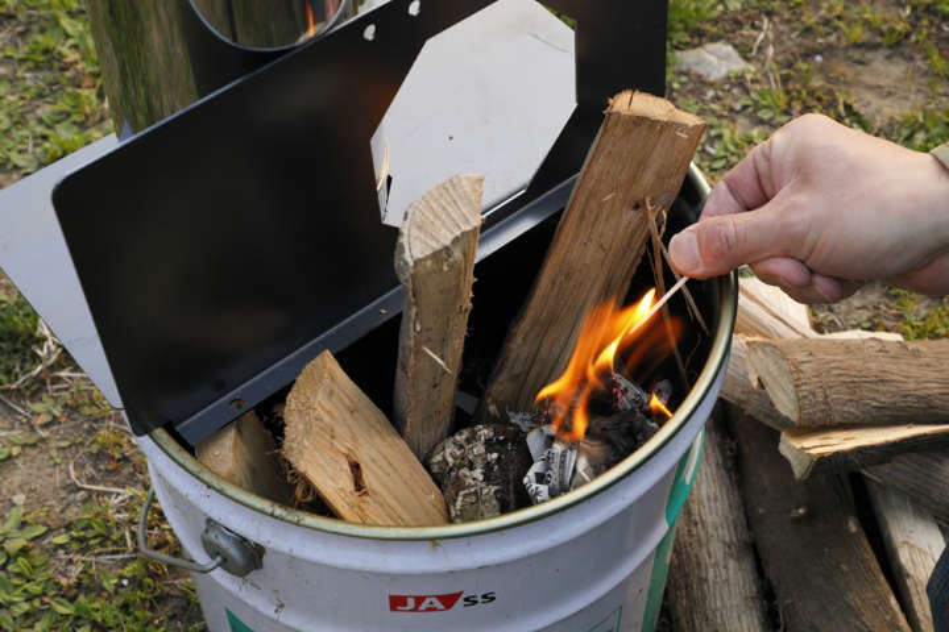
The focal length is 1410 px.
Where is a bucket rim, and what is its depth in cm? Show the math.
Pixel: (516, 515)
Opposite edges: (231, 499), (721, 369)
Apparent size = sqrt((721 - 231)**2 + (499 - 369)**2) = 507 px
True size ~ 23.4 cm
Distance = focal length * true size / apparent size = 1410 * 23.4 / 507 = 65.1 cm
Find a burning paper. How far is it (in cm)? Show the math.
Pixel: (592, 407)
Opposite edges: (539, 502), (653, 291)
Apparent size = sqrt((653 - 539)**2 + (502 - 291)**2) = 240 px
True size ~ 13.2 cm
Distance = focal length * true size / apparent size = 1410 * 13.2 / 240 = 77.5 cm
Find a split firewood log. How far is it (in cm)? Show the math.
Pixel: (596, 241)
Opposite edges: (498, 418), (670, 104)
Apparent size = sqrt((670 - 498)**2 + (418 - 104)**2) = 358 px
True size ~ 19.3 cm
Distance = focal length * true size / apparent size = 1410 * 19.3 / 358 = 76.0 cm
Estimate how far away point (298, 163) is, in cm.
68.7
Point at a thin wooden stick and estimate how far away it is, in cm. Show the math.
Pixel: (663, 290)
Opposite edges: (646, 199), (686, 385)
Apparent size = sqrt((686 - 646)**2 + (385 - 199)**2) = 190 px
True size ~ 10.5 cm
Distance = focal length * true size / apparent size = 1410 * 10.5 / 190 = 77.9 cm
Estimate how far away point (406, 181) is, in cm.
79.7
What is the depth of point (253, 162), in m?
0.67
